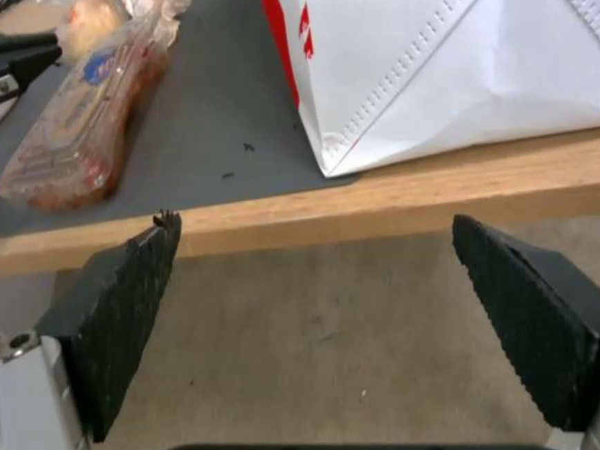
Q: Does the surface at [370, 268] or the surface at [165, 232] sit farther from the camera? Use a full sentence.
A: Between the surface at [370, 268] and the surface at [165, 232], the greater distance from the camera belongs to the surface at [370, 268].
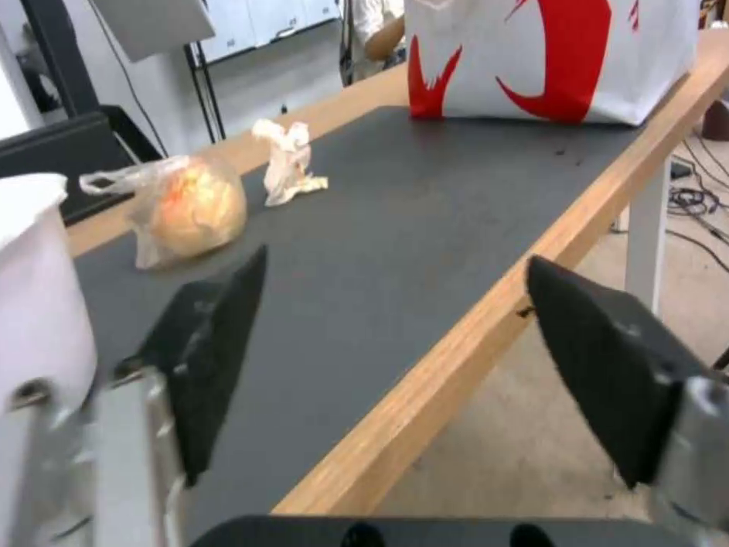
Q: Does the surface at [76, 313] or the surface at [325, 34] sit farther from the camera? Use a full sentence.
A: Between the surface at [76, 313] and the surface at [325, 34], the greater distance from the camera belongs to the surface at [325, 34].
